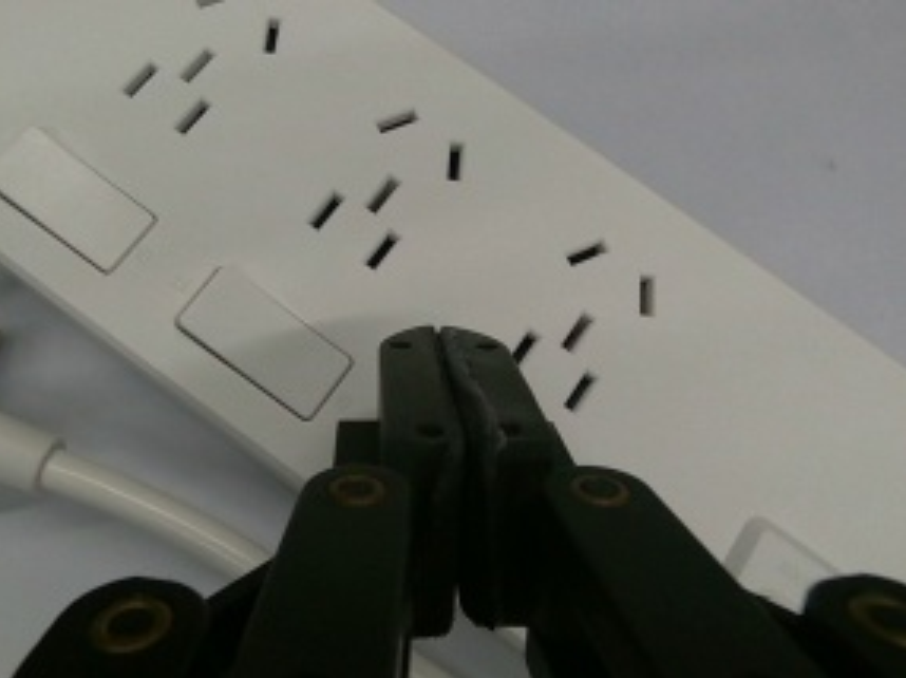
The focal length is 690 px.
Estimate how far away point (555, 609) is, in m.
0.07
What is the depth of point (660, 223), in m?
0.13
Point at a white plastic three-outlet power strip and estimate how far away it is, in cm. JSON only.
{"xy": [251, 179], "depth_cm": 12.6}
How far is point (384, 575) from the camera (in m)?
0.06
